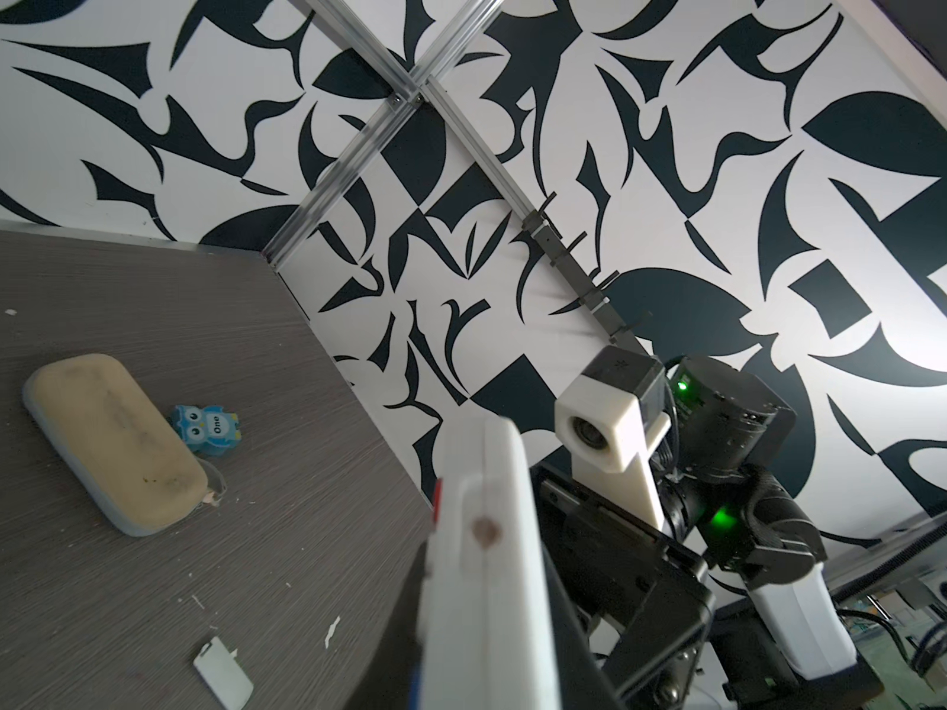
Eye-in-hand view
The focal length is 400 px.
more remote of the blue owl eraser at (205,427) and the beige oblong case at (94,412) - the blue owl eraser
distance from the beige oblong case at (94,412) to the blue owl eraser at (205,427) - 111 millimeters
